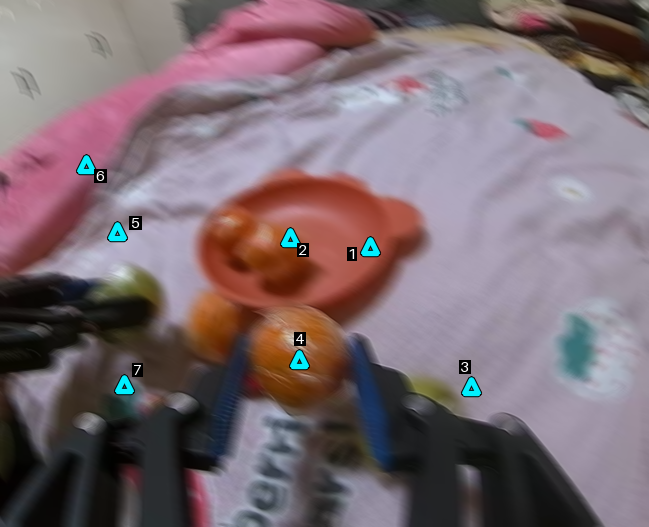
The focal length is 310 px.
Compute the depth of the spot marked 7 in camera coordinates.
roughly 17.8 cm
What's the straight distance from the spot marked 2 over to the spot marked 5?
roughly 28.1 cm
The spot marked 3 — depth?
roughly 13.4 cm
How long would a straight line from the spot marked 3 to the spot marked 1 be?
roughly 11.1 cm
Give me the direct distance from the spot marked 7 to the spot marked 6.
roughly 37.6 cm
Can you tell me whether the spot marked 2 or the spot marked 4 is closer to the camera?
the spot marked 4
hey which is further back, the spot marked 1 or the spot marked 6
the spot marked 6
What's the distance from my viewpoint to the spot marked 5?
roughly 34.0 cm
